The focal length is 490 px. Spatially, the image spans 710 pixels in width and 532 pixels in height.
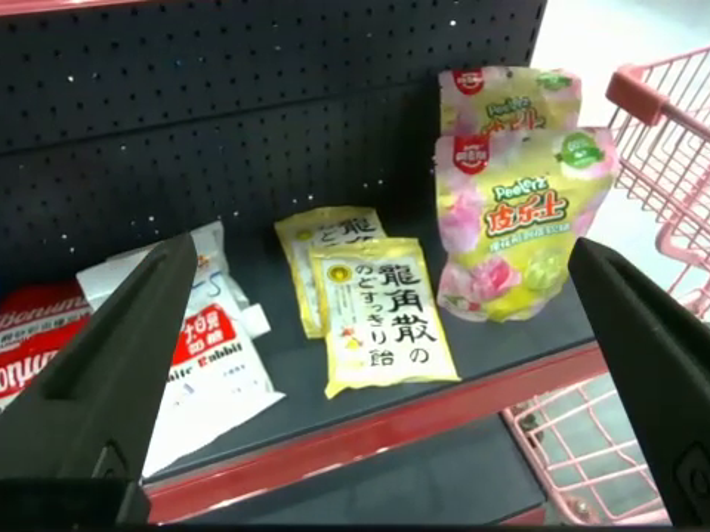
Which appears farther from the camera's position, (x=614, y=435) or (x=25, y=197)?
(x=614, y=435)

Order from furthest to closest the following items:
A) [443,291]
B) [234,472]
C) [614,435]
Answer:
[614,435] → [443,291] → [234,472]

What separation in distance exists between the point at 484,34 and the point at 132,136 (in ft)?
1.318

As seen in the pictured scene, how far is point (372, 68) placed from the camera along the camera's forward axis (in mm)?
541

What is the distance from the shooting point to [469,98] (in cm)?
55.3

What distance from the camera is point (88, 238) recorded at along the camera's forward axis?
22.00 inches

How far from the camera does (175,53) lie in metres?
0.467

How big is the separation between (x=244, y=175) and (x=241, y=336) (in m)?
0.203

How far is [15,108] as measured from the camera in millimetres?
450

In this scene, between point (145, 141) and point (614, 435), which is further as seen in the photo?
point (614, 435)

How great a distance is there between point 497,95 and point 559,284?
0.731ft

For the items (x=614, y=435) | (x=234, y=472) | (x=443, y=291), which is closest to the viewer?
(x=234, y=472)

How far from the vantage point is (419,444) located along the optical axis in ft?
2.705

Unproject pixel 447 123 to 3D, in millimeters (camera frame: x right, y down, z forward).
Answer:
(105, -163, 564)

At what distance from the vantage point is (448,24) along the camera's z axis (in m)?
0.538

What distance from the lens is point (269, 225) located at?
0.632 m

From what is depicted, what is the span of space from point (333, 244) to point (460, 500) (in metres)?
0.478

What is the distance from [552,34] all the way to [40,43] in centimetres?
263.8

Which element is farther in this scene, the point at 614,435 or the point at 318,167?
the point at 614,435

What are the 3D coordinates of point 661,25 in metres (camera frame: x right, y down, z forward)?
(1.611, -1.262, 2.607)

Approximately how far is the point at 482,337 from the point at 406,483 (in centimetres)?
38.4

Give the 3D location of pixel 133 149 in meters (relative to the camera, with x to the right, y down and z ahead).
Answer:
(-0.233, -0.121, 0.512)

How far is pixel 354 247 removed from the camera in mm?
578
